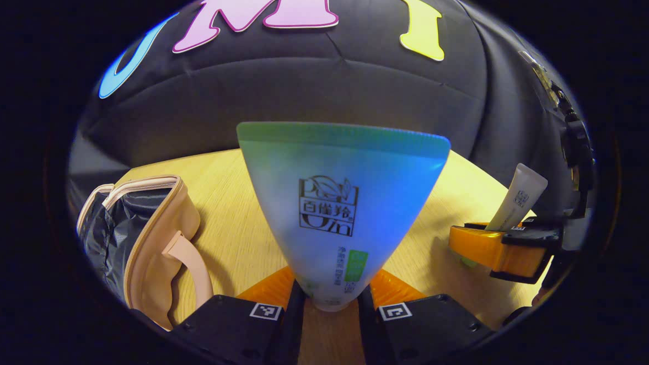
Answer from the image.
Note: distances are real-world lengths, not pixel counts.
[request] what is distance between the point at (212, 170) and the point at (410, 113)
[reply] Around 0.478 m.
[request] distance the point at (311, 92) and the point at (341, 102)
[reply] Just about 0.067 m.
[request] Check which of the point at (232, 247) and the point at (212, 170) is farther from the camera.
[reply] The point at (212, 170) is farther.
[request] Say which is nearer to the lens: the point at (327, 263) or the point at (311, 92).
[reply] The nearer one is the point at (327, 263).
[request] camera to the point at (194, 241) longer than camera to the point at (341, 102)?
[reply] no
